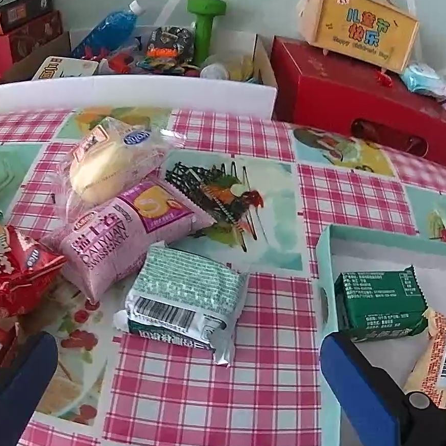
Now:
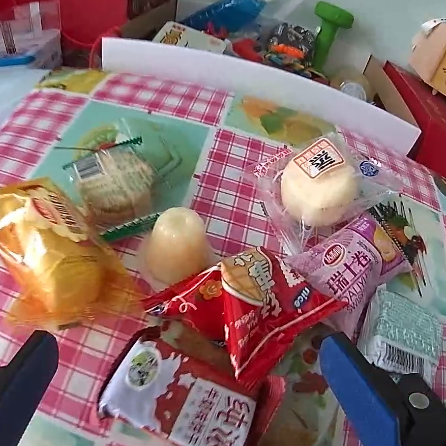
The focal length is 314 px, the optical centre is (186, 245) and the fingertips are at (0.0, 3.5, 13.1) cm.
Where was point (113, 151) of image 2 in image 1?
out of view
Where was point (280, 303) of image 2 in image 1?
[14, 264]
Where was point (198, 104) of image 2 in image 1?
[40, 126]
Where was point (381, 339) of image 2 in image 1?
[134, 293]
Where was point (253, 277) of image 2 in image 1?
out of view
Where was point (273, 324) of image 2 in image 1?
[6, 280]
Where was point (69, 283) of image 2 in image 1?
out of view
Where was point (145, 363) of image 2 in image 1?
out of view
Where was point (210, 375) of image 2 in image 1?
out of view
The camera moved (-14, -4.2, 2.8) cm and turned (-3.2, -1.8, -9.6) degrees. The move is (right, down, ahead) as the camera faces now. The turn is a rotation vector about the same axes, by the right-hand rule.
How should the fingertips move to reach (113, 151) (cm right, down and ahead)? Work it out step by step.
Same point in image 1: out of view, so can't triangulate
Depth ~ 20.8 cm
Right of the camera ~ -5.1 cm
Down from the camera ~ -6.6 cm
Offset = (right, down, depth) - fingertips = (-5.1, -6.6, 20.8) - (0.0, 3.5, 13.1) = (-5.1, -10.1, 7.7) cm
Between the fingers? no
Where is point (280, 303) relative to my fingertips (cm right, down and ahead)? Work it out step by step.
Same point in image 1: (14, 264)
Lens distortion: too large to triangulate
Depth ~ 13.9 cm
Right of the camera ~ 4.4 cm
Down from the camera ~ 2.7 cm
Offset = (right, down, depth) - fingertips = (4.4, 2.7, 13.9) - (0.0, 3.5, 13.1) = (4.4, -0.8, 0.8) cm
Between the fingers? maybe
